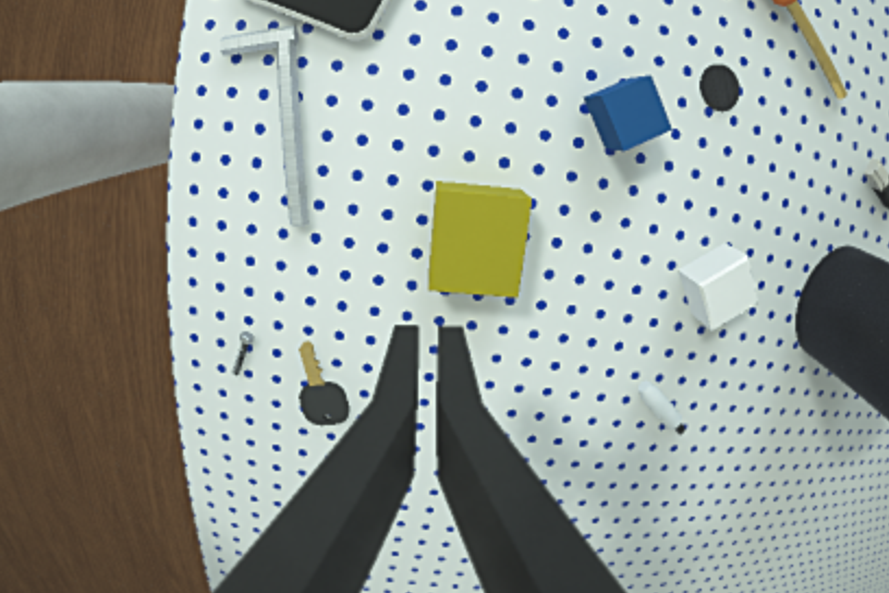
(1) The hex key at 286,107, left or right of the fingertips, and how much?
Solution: left: 6.0 cm
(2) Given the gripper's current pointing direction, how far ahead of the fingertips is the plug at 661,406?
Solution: 9.3 cm
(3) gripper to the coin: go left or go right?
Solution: right
